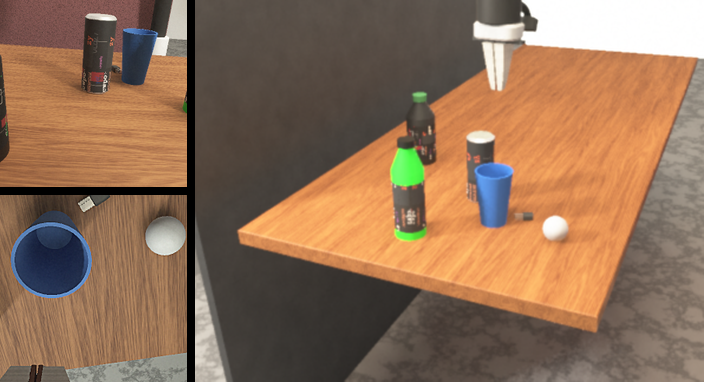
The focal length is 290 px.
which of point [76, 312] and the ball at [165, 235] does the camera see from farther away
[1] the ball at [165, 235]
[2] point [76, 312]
[2]

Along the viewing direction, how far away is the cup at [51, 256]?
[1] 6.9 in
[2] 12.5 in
[2]

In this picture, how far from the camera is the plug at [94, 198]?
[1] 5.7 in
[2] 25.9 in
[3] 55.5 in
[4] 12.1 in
[4]

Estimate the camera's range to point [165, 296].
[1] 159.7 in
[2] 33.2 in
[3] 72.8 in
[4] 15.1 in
[4]

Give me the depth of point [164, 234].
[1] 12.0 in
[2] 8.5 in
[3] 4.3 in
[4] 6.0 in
[1]

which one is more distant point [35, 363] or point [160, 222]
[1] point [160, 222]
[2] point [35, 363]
[2]

